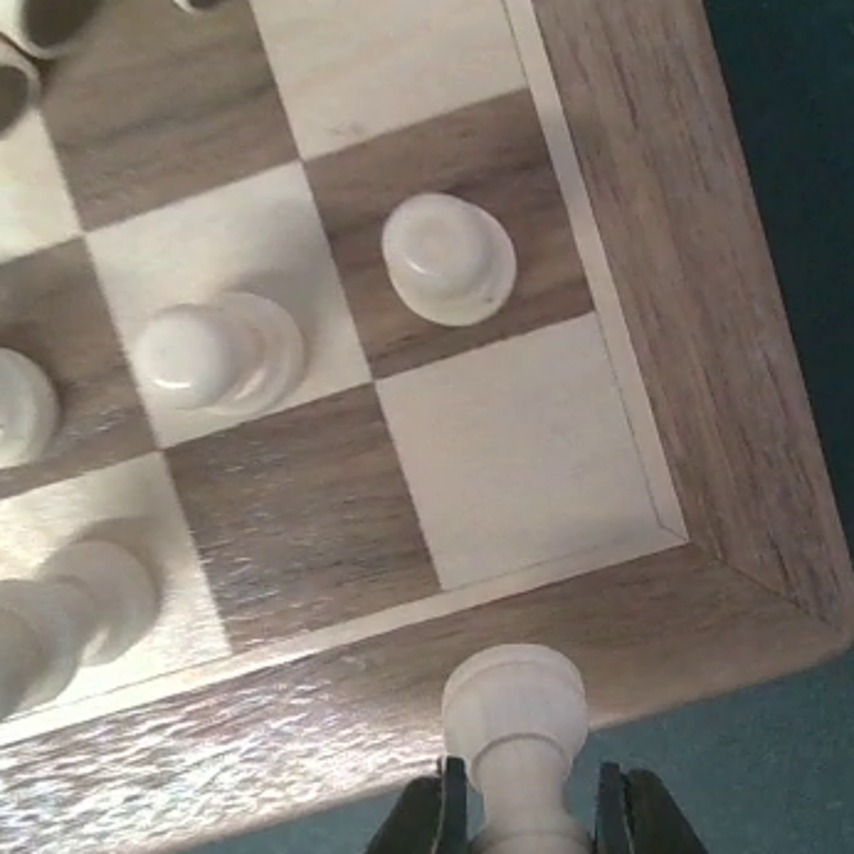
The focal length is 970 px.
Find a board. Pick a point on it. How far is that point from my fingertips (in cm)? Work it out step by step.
Where the fingertips would meet: pixel (529, 825), depth ≈ 9.6 cm
Board: pixel (586, 472), depth ≈ 12.9 cm
Ahead = object depth − fingertip depth = 12.9 − 9.6 = 3.3 cm
Right of the fingertips ≈ 0.9 cm
Down from the fingertips ≈ -3.5 cm
Total distance = √(ahead² + right² + down²) = √(3.3² + 0.9² + (-3.5)²) = 4.9 cm
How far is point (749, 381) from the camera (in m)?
0.127
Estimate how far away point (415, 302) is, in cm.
11.8
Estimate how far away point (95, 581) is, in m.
0.123
